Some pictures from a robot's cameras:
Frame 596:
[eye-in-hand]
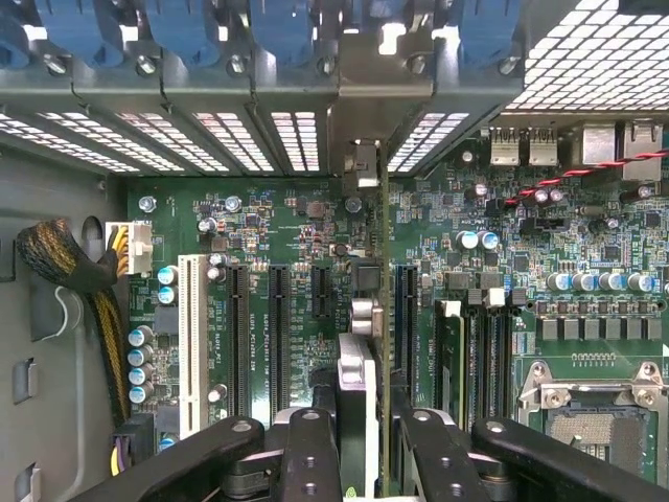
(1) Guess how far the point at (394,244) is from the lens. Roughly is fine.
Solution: Approximately 203 millimeters
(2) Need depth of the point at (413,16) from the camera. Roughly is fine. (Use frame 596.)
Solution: Approximately 88 millimeters
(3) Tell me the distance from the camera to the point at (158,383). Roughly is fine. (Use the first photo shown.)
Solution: Approximately 201 millimeters
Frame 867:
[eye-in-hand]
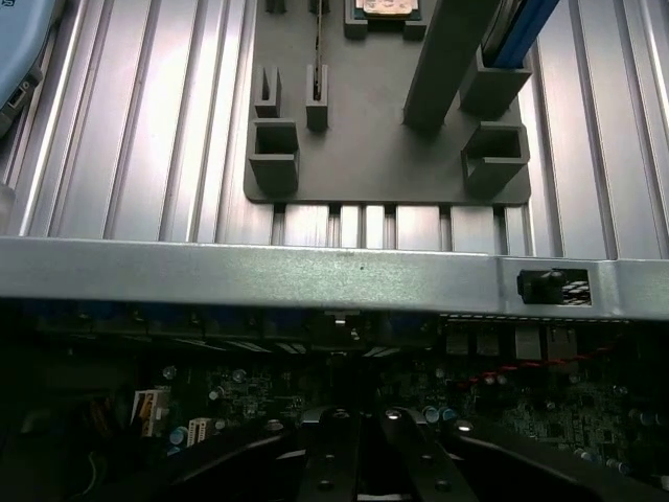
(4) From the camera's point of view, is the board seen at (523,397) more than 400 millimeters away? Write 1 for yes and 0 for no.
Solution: 0
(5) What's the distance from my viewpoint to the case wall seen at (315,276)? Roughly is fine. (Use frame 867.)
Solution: Approximately 109 millimeters
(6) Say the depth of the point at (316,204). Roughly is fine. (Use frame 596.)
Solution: Approximately 201 millimeters
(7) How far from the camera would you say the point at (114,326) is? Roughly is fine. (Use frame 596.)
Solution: Approximately 187 millimeters
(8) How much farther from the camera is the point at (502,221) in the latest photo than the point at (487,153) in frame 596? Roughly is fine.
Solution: 110 millimeters
